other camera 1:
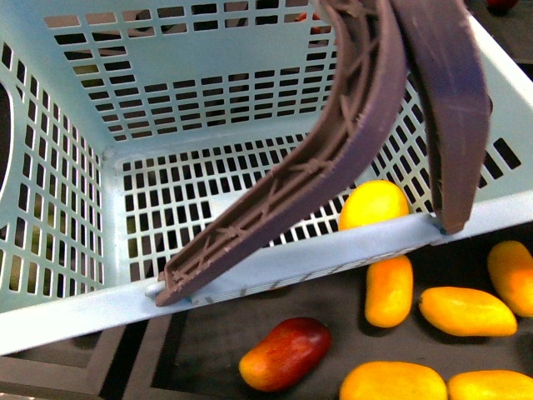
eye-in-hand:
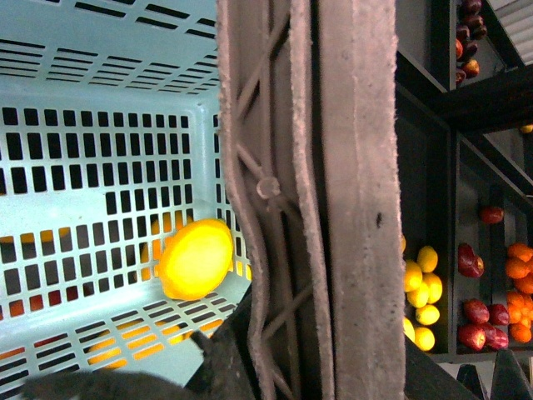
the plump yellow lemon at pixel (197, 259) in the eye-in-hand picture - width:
0.08 m
